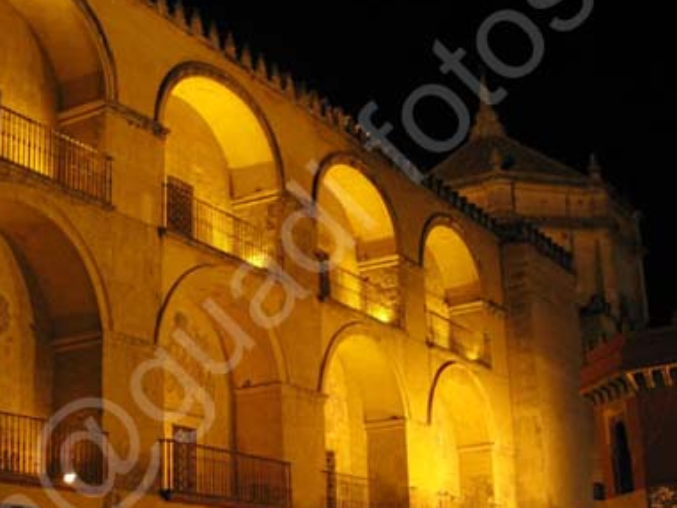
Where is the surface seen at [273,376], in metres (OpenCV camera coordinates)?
(-1.23, 2.33, 21.82)

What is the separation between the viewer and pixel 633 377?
25044 mm

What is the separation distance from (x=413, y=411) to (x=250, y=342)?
19.6ft

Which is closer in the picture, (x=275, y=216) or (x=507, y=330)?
(x=275, y=216)

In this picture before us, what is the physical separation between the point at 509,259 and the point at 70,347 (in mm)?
17996

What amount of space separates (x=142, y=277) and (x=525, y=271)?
54.5 feet

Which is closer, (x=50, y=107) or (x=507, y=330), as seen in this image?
(x=50, y=107)

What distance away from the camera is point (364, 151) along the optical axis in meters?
27.0

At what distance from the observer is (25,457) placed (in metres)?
16.6

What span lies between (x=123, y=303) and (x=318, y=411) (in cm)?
604

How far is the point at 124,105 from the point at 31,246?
3060 mm

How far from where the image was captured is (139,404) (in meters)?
17.7

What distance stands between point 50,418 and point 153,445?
5.45 feet

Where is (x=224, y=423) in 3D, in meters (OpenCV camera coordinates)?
(-2.17, 3.23, 21.63)

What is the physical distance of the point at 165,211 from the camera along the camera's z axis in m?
19.6

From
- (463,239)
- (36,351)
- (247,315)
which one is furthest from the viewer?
(463,239)

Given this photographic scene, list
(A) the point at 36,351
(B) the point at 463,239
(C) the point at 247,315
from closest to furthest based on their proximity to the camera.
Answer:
(A) the point at 36,351 → (C) the point at 247,315 → (B) the point at 463,239

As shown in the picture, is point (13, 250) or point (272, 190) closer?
point (13, 250)

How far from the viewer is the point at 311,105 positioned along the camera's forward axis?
25.2 m

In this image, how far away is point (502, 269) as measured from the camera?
108 feet

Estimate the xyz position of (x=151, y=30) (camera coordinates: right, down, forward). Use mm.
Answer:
(-3277, -3907, 20191)

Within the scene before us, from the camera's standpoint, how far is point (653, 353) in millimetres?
25061

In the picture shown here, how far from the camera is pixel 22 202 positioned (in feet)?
54.1
